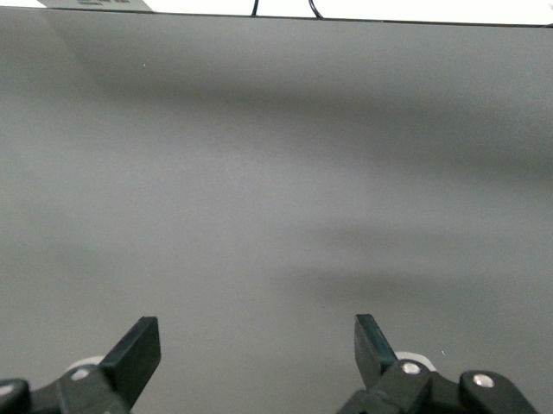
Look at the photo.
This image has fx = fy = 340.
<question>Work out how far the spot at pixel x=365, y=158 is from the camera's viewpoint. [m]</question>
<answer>about 0.479 meters</answer>
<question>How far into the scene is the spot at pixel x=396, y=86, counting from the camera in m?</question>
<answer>about 0.463 meters</answer>
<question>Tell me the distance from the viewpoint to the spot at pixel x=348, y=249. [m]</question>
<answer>about 0.496 meters</answer>
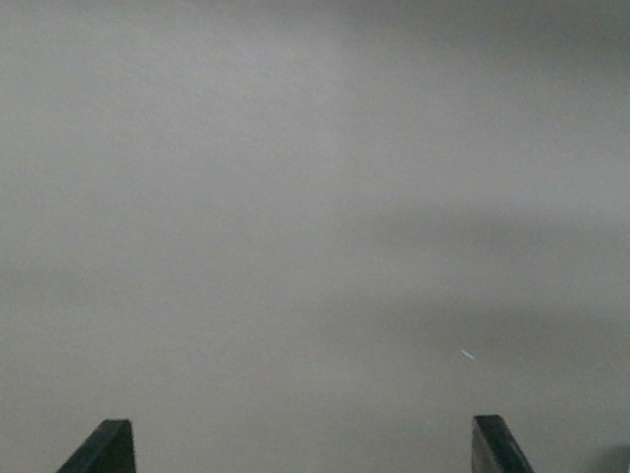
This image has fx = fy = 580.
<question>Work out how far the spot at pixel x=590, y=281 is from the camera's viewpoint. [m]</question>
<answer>about 0.498 meters</answer>
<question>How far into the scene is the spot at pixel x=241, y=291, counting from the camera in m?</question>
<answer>about 0.533 meters</answer>
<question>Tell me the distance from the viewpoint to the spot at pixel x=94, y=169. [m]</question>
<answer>about 0.523 meters</answer>
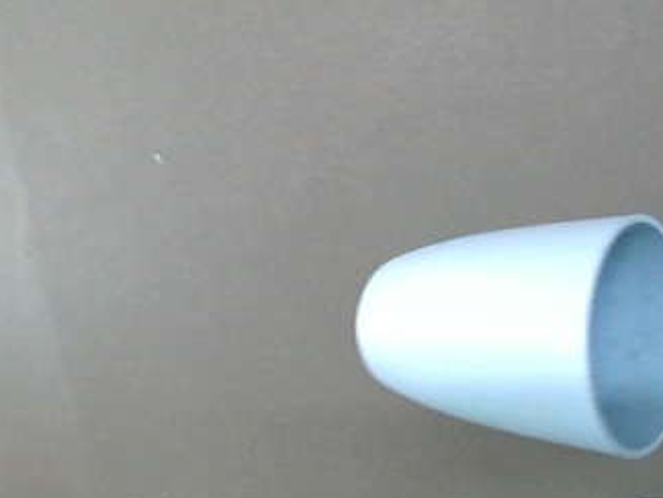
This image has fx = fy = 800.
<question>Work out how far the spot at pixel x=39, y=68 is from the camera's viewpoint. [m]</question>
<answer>about 0.510 meters</answer>
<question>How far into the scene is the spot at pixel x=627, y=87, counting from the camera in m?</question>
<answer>about 0.272 meters</answer>
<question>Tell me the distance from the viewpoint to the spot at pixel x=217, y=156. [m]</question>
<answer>about 0.418 meters</answer>
